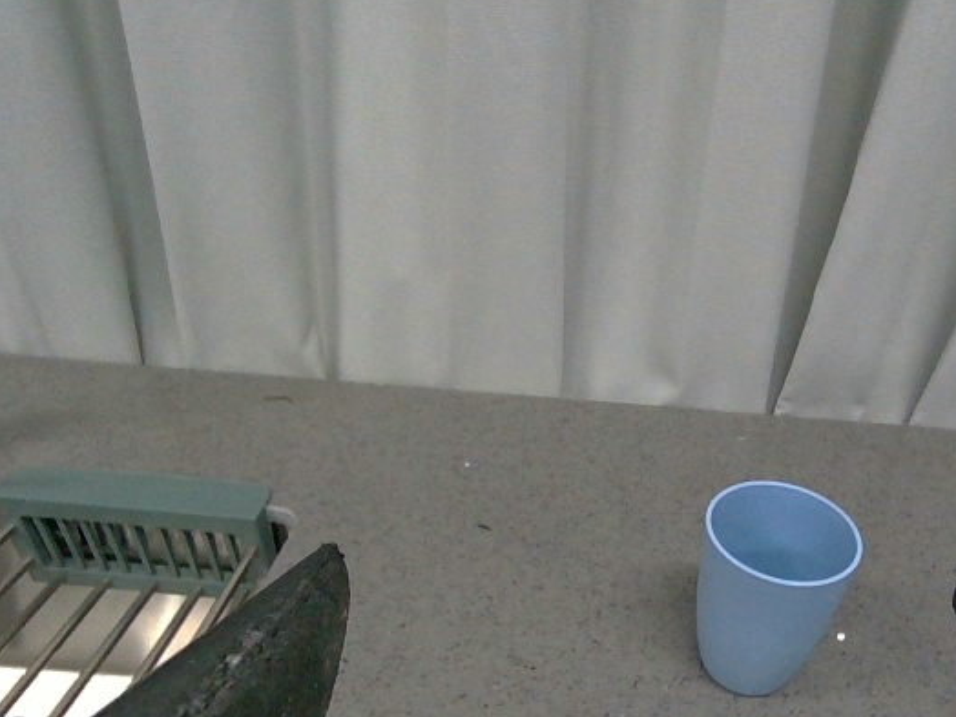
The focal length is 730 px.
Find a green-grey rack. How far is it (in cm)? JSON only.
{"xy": [134, 529], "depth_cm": 49.5}
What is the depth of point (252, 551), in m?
0.492
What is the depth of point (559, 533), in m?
0.514
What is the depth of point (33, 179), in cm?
57.9
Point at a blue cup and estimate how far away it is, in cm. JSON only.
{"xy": [776, 588], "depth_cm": 34.2}
